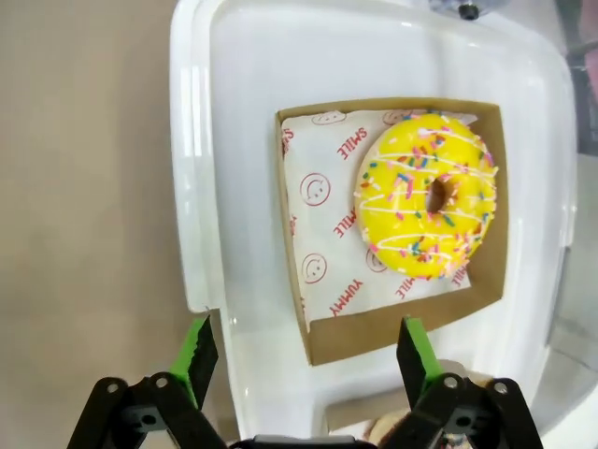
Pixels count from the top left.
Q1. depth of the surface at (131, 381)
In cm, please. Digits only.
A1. 18.2

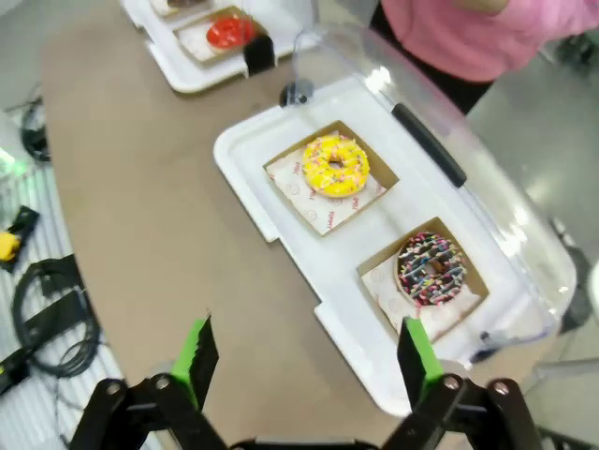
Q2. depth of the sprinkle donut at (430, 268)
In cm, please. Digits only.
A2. 40.4

